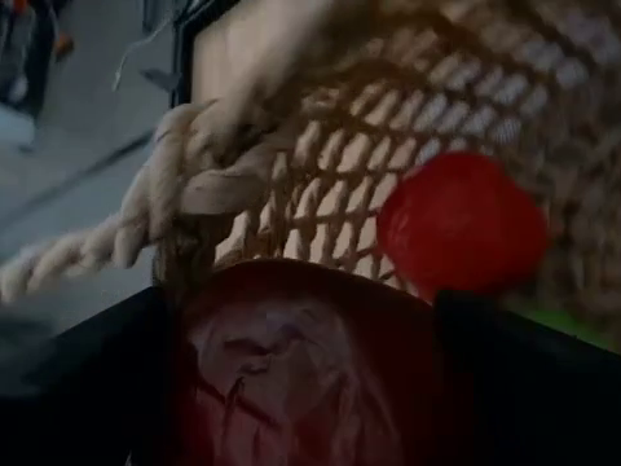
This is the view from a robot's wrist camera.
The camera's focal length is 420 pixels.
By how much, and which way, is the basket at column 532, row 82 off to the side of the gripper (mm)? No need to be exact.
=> Right: 138 millimetres.
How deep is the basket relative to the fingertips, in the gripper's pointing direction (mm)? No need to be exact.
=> 155 millimetres.
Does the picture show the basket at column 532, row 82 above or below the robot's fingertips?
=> Above.
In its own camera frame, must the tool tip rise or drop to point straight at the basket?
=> Up.
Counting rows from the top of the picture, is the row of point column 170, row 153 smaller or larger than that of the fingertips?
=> Smaller.
